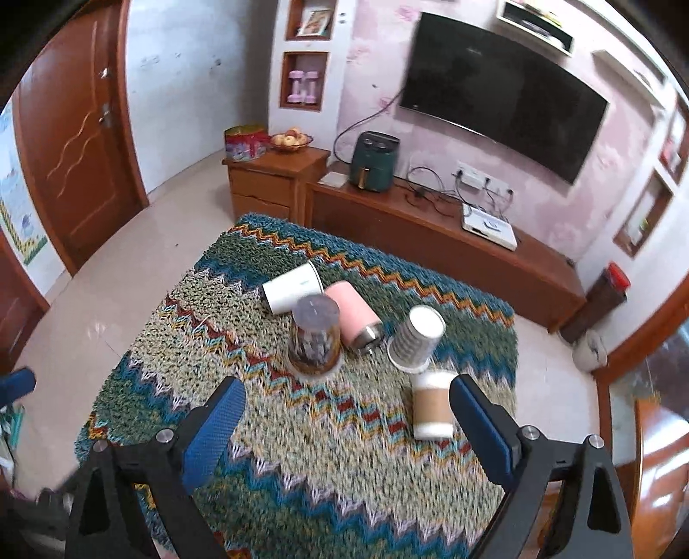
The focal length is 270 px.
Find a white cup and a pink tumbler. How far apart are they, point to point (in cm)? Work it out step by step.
White cup: pixel (293, 287), depth ≈ 39.1 cm
Pink tumbler: pixel (353, 320), depth ≈ 36.9 cm
Difference in the image plane ≈ 10.2 cm
Depth difference = 39.1 - 36.9 = 2.2 cm
Straight-line distance = sqrt(difference in the image plane^2 + depth difference^2) = sqrt(10.2^2 + 2.2^2) = 10.4 cm
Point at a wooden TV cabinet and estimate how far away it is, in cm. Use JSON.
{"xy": [430, 240], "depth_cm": 125.8}
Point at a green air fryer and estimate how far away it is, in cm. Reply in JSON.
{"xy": [372, 161], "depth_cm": 114.7}
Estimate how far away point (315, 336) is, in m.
0.293
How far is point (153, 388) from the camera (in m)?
0.310
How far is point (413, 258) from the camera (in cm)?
138.1
